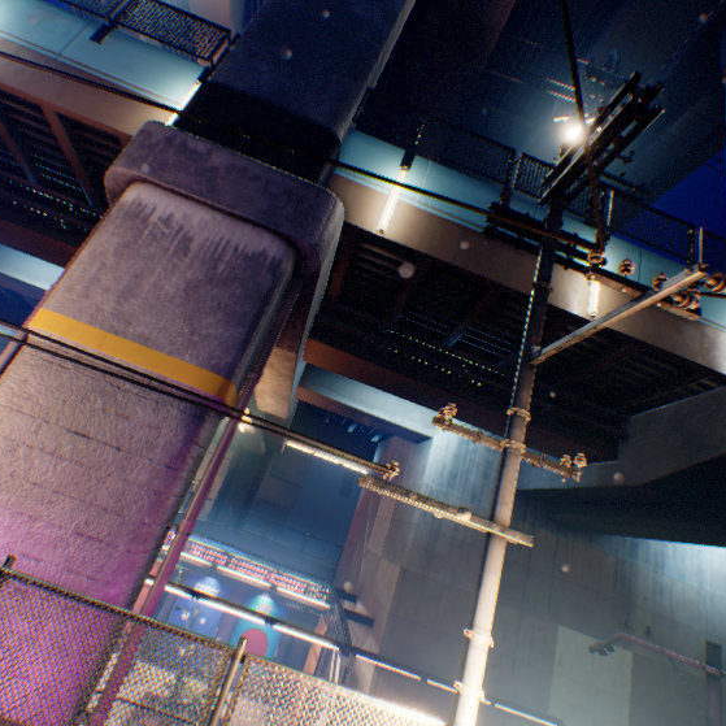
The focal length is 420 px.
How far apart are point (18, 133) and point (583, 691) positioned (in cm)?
2435

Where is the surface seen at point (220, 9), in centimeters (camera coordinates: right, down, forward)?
(-683, -1690, 1889)

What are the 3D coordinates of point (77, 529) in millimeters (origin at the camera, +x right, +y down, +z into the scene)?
(-3879, 2240, 5678)

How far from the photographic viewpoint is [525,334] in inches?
209

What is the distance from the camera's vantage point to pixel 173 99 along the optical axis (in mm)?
8869

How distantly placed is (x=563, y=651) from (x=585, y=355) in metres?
11.6

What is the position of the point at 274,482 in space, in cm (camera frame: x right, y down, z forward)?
(-973, 1300, 4615)

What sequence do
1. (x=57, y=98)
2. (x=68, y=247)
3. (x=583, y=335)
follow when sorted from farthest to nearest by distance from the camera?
(x=68, y=247)
(x=57, y=98)
(x=583, y=335)

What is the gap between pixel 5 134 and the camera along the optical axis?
961cm

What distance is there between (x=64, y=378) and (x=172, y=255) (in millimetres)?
2561

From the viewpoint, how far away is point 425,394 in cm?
1265

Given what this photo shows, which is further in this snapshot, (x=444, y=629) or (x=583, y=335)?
(x=444, y=629)

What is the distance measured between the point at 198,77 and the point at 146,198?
4.10m

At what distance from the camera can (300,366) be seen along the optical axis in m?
13.8

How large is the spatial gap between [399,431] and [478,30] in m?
17.9

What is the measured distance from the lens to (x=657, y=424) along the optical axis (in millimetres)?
11284

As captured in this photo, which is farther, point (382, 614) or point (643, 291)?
point (382, 614)

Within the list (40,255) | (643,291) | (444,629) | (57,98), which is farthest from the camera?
(444,629)

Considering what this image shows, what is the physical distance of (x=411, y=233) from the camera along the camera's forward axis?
29.8ft

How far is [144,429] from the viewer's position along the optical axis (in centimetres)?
621

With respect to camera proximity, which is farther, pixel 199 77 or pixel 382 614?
pixel 382 614

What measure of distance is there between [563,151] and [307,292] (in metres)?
5.17

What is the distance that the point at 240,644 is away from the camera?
4.40 m
